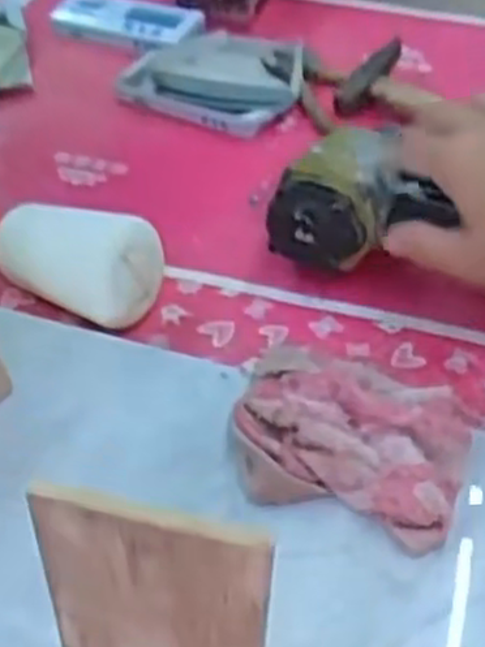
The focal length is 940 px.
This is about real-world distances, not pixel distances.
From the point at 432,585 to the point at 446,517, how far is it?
3.3cm

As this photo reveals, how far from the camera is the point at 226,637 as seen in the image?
343 millimetres

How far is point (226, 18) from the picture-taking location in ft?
2.834

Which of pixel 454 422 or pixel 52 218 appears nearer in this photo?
pixel 454 422

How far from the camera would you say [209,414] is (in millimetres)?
489

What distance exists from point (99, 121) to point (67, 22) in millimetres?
138

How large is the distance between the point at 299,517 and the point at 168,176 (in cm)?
33.4

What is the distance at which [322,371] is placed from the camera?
49.0cm

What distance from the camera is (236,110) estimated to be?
2.493 ft

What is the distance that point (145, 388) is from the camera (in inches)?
20.02

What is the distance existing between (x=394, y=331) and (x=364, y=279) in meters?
0.041

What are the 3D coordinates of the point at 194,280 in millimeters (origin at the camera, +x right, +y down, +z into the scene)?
(-31, -26, 606)

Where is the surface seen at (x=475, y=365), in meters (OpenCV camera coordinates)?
(0.134, 0.025, 0.547)

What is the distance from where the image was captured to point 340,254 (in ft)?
1.914

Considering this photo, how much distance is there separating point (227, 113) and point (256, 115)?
2.3cm

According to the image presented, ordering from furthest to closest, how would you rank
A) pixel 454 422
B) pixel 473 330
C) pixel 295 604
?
pixel 473 330 → pixel 454 422 → pixel 295 604

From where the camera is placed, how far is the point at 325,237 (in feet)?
1.893

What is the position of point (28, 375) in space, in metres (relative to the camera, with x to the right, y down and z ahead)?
(-0.117, 0.029, 0.506)

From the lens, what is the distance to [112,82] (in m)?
0.796

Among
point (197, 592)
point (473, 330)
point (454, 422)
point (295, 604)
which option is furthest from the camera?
point (473, 330)

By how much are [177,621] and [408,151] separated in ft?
0.999

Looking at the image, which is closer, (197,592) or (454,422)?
(197,592)

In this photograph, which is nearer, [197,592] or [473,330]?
[197,592]
